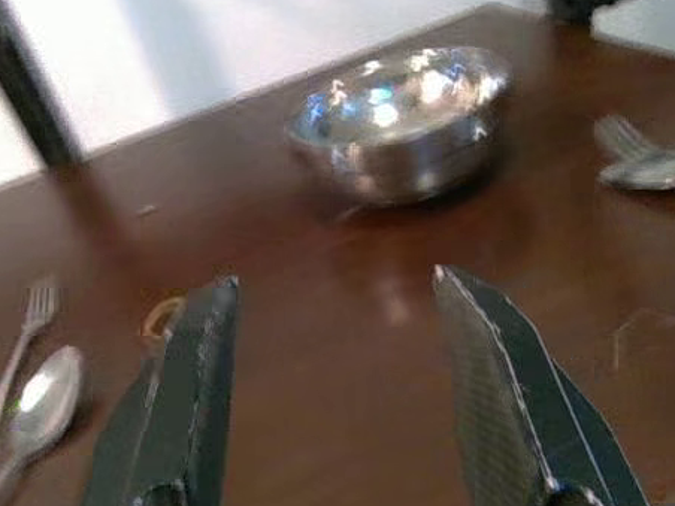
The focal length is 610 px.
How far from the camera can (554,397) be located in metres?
0.077

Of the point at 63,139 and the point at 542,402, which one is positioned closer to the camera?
the point at 542,402

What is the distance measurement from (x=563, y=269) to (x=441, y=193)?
0.324 ft

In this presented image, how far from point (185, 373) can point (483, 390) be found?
4.1 centimetres

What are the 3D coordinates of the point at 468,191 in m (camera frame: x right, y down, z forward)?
(0.081, -0.038, 0.379)

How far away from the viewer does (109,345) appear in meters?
0.352

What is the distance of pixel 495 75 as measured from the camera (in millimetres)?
408

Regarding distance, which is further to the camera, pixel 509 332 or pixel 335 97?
pixel 335 97

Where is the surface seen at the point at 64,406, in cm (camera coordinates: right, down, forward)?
(-14.5, 8.2, 31.1)

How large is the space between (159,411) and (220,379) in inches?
0.52

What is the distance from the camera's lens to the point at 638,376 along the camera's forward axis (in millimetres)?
239

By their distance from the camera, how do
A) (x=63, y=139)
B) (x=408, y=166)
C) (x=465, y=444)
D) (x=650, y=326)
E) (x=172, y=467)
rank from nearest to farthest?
(x=172, y=467), (x=465, y=444), (x=650, y=326), (x=408, y=166), (x=63, y=139)

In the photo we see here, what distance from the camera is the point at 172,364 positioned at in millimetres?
79

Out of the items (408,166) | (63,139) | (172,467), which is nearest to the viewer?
(172,467)

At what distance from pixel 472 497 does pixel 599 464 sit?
2.7 cm

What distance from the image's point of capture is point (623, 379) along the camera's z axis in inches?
9.43

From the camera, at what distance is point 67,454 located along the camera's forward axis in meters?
0.289

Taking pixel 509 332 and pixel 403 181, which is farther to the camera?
pixel 403 181

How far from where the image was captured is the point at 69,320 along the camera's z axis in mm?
393

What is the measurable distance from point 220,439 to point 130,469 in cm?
1.8

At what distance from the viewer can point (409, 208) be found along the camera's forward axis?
1.249 ft

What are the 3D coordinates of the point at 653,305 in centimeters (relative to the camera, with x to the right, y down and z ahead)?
(13.3, 2.2, 26.6)

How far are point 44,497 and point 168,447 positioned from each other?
9.87 inches
